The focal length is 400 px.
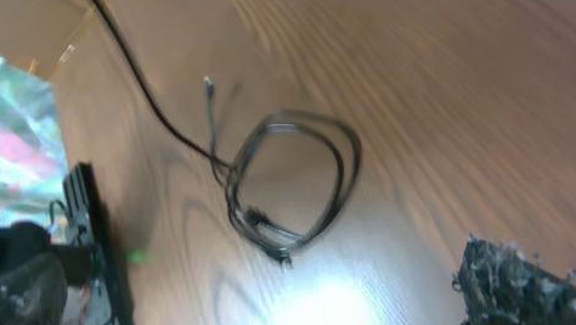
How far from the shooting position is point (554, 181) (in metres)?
0.323

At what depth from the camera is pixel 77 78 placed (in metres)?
0.825

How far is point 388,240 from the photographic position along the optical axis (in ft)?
1.246

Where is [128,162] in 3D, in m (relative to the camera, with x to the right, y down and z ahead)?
(-0.269, 0.000, 0.640)

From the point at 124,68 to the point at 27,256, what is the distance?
385mm

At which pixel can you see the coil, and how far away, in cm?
(284, 190), 45.6 cm

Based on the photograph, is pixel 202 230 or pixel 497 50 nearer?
pixel 497 50

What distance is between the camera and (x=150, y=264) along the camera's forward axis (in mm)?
552

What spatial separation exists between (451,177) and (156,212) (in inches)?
15.78

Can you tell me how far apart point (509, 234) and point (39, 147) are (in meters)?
1.159

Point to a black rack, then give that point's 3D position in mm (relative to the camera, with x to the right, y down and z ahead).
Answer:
(97, 256), at (-288, 142, 577)

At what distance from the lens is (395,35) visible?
1.397ft

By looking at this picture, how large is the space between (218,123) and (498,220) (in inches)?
13.86

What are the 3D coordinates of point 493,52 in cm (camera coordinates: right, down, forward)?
(18.5, -9.9, 36.8)

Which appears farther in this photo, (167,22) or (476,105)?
(167,22)

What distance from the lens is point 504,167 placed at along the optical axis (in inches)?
13.53

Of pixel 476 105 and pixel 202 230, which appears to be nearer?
pixel 476 105

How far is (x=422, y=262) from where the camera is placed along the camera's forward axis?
360mm

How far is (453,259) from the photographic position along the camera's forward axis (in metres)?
0.347
